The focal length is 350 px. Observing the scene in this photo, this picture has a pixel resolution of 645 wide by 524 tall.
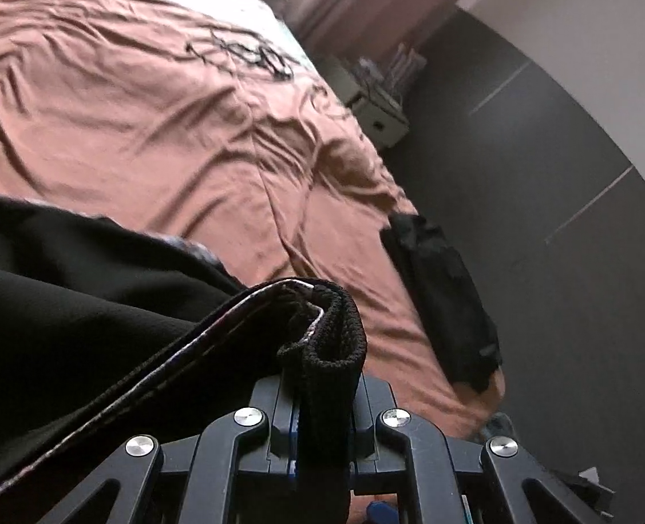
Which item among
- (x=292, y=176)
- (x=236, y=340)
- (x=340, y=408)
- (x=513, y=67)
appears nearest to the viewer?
(x=340, y=408)

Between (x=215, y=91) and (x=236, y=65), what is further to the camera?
(x=236, y=65)

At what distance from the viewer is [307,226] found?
1.585ft

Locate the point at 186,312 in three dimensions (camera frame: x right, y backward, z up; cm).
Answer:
(-10.1, -24.6, -3.8)

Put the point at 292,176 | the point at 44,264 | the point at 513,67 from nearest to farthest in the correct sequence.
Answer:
the point at 44,264 < the point at 292,176 < the point at 513,67

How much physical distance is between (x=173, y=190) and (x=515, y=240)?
1.361 metres

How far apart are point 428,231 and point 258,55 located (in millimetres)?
554

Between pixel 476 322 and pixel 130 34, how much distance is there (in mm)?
787

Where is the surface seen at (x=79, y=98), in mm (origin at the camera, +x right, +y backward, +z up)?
(-296, -314, 197)

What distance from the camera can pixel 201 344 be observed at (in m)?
0.106

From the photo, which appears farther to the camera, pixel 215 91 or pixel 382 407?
pixel 215 91

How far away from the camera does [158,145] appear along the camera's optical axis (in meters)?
0.375

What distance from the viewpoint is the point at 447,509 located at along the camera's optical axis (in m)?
0.049

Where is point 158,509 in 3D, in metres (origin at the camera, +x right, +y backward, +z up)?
(-0.035, -0.054, -0.053)

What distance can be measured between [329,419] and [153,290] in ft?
0.644

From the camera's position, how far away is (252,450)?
7.1cm

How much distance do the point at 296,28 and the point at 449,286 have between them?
1338mm

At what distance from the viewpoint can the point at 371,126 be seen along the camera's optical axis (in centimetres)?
154.2

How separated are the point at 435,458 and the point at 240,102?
574mm

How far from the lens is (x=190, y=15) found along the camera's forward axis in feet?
2.084

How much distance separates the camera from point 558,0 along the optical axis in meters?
1.093

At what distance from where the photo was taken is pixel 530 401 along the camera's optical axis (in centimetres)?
117.7

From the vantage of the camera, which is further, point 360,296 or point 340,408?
point 360,296
